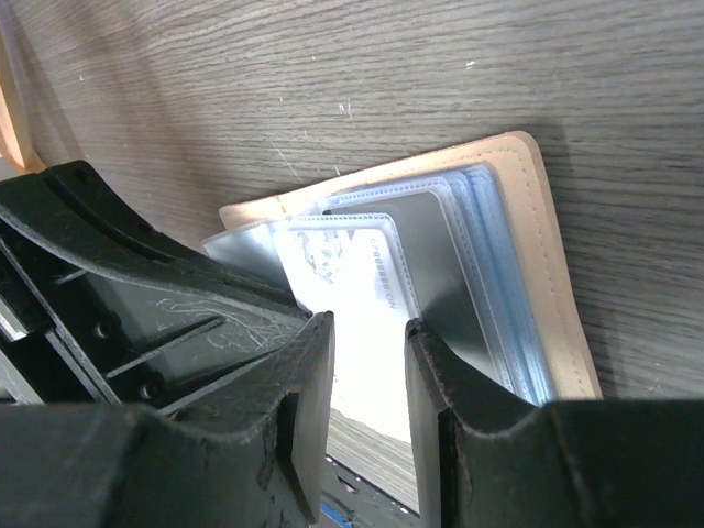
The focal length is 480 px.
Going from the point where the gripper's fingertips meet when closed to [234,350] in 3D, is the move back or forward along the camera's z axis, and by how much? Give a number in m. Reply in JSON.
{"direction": "forward", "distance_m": 0.035}

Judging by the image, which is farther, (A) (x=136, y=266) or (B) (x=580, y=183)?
(A) (x=136, y=266)

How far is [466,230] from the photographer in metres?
0.121

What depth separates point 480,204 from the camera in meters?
0.116

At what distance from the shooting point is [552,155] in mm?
104

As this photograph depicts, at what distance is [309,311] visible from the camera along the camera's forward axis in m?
0.185

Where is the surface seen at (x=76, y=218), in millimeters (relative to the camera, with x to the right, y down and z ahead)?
(-101, -17, 180)

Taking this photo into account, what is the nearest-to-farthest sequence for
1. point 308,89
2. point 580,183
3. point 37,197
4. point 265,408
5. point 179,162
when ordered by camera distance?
point 265,408 → point 580,183 → point 308,89 → point 37,197 → point 179,162

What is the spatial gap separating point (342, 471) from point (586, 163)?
0.750ft

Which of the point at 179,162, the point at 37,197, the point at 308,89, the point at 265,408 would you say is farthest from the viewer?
the point at 179,162

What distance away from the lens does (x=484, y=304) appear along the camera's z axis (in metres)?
0.127

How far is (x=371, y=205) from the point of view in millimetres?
142

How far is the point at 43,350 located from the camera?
0.595ft

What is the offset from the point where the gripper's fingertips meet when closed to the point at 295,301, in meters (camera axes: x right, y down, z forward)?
(-0.027, -0.005, 0.039)

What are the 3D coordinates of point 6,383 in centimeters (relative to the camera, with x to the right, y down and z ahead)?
(-12.4, 4.3, 17.6)

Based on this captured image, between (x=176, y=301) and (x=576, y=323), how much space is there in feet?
0.452

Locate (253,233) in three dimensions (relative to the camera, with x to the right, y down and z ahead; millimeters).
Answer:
(-37, -12, 185)

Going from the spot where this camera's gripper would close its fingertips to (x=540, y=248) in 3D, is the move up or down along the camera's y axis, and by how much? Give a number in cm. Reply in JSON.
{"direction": "up", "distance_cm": 2.4}

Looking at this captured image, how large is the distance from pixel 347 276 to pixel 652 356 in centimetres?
9.3

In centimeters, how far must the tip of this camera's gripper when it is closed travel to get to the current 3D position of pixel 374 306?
1.4

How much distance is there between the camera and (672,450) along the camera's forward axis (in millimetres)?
31

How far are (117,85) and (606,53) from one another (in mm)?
236

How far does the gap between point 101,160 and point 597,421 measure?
0.342 meters

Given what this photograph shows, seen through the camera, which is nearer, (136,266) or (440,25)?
(440,25)

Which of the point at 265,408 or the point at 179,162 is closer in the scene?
the point at 265,408

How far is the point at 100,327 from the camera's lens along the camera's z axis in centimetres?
18.3

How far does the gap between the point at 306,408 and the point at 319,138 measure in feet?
0.318
